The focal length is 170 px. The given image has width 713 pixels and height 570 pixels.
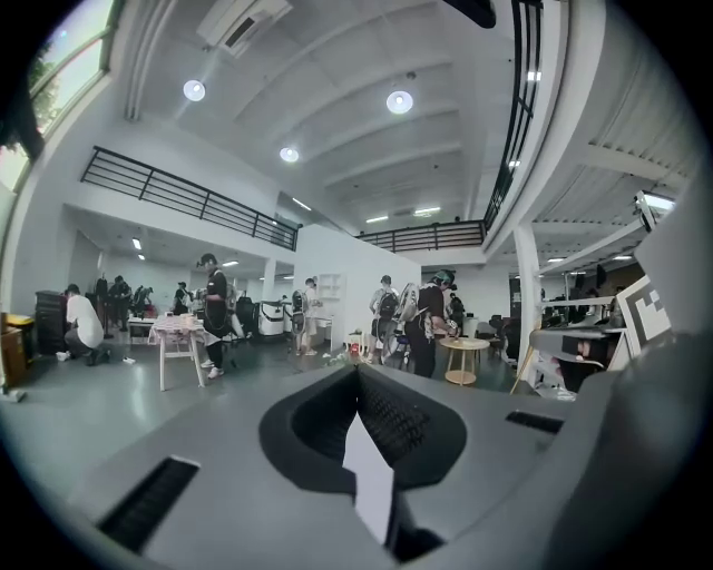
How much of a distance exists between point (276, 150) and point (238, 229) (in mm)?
3888

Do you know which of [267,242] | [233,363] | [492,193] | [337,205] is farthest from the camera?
[337,205]

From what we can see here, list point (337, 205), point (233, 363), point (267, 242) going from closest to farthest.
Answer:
point (233, 363) → point (267, 242) → point (337, 205)

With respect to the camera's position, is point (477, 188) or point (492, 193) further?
point (477, 188)

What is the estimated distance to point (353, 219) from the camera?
35.982 ft

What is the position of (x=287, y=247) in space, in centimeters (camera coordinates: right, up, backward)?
(-274.8, 141.7, -658.3)

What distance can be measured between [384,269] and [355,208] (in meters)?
6.790

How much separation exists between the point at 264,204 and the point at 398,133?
226.58 inches

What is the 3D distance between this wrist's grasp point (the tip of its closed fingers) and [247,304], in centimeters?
529.0

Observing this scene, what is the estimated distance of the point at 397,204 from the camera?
372.64 inches

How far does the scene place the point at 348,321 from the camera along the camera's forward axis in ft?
16.312

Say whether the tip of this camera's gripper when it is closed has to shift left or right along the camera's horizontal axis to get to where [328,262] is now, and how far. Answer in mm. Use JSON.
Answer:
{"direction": "left", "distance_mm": 922}

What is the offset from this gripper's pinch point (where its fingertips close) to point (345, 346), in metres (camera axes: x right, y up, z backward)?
(-0.282, -1.878, -4.730)

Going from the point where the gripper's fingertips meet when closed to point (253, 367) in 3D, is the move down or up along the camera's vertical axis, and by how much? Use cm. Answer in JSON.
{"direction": "down", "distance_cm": 162.3}

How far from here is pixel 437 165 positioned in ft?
20.767

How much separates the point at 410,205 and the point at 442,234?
4.321 m

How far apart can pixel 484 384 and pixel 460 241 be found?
524.1 cm

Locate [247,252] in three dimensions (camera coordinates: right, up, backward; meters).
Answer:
(-3.397, 0.955, -4.799)

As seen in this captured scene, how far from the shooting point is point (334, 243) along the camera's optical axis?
223.05 inches

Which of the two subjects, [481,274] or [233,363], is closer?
[233,363]

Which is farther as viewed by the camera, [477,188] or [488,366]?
[477,188]

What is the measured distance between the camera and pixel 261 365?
2.961 m

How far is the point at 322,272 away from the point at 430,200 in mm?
7765

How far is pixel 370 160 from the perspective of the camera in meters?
6.606

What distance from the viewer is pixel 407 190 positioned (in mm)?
8288

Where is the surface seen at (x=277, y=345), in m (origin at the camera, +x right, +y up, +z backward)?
(-2.286, -1.889, -4.586)

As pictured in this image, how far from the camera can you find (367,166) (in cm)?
687.7
